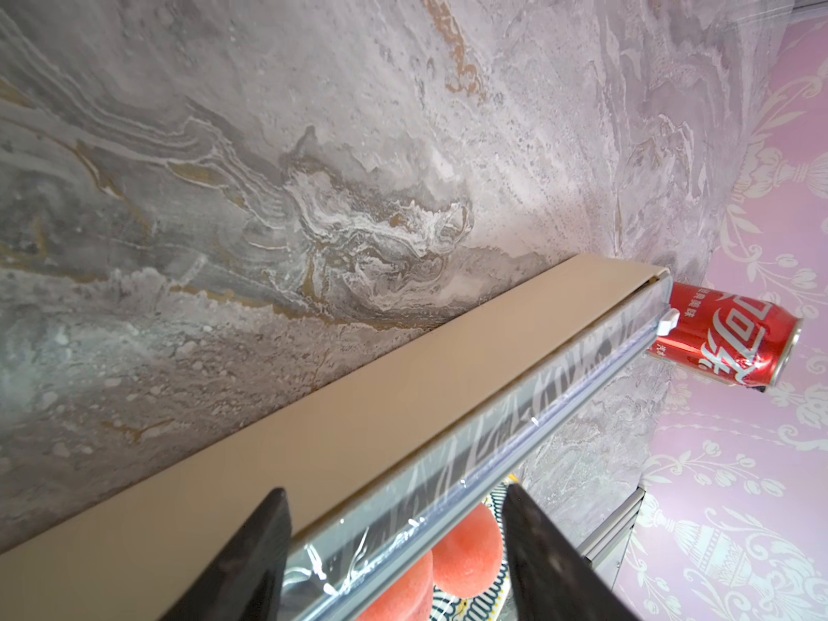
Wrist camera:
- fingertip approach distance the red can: 164 millimeters
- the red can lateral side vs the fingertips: Right
